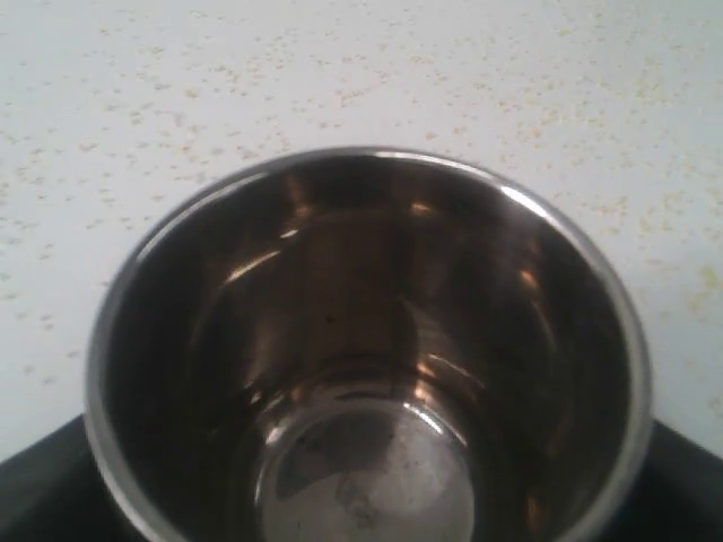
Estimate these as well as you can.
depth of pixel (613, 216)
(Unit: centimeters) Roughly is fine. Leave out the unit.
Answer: 19
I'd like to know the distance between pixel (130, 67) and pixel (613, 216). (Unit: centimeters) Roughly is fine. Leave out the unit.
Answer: 21
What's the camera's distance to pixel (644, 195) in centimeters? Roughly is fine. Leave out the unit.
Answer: 20
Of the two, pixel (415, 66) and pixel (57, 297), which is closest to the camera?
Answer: pixel (57, 297)
